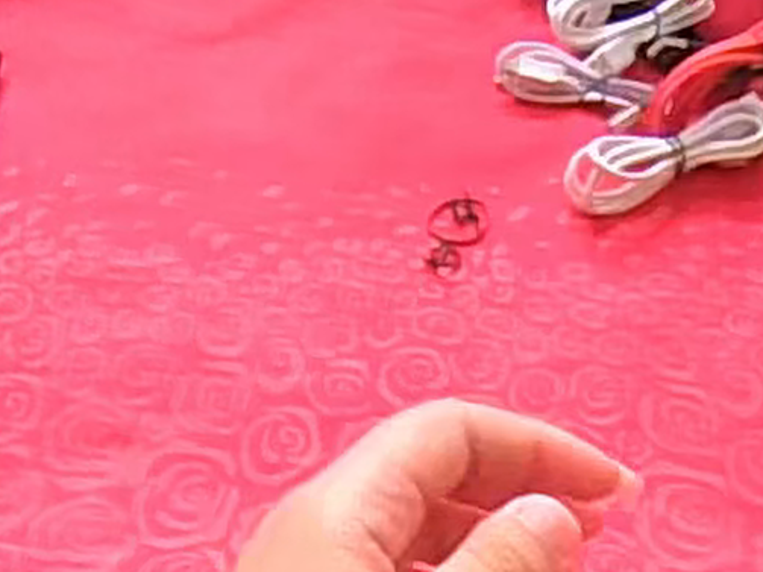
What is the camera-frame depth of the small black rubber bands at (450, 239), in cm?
43.5
